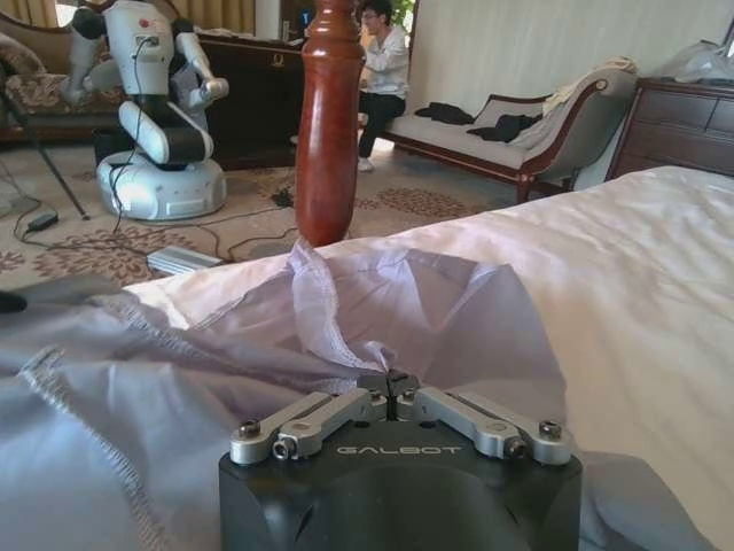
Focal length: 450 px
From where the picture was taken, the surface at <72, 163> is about 2.79 metres away.
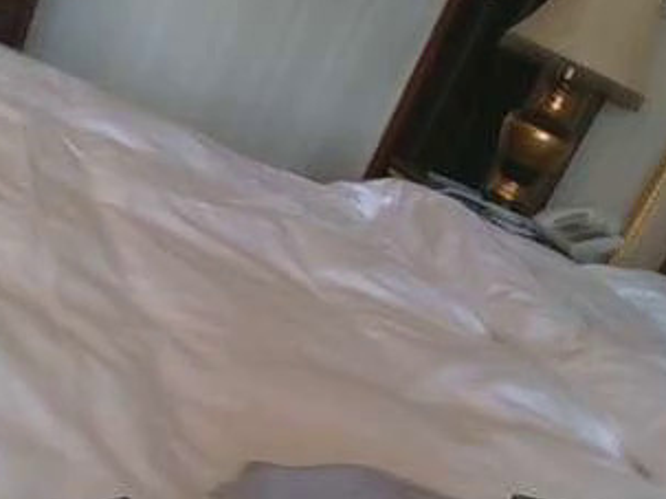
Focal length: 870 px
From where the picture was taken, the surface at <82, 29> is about 3.29 metres away.
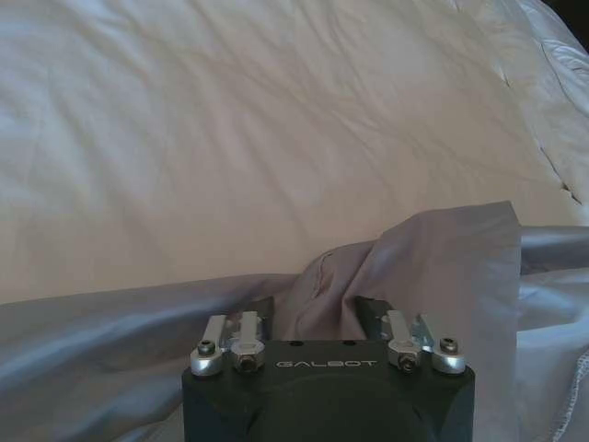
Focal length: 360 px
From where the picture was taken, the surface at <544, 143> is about 0.74 metres away.
